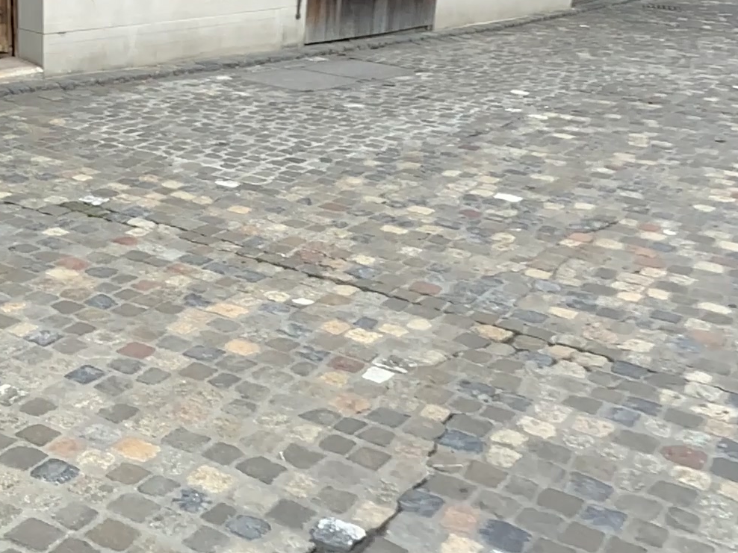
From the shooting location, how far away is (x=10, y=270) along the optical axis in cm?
368

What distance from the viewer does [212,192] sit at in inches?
185

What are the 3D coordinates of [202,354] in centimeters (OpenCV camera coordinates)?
(-45, 21, 324)

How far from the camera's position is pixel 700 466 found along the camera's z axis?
2.91 metres

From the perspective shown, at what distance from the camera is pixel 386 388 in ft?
10.4

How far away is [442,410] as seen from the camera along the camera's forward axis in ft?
10.1

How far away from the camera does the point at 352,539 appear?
8.15ft

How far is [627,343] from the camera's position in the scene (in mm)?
3597

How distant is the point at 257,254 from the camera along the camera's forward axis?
13.3 ft

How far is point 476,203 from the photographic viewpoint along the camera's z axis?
4.86 metres

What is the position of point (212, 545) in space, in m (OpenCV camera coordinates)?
(-0.31, 0.54, 2.41)
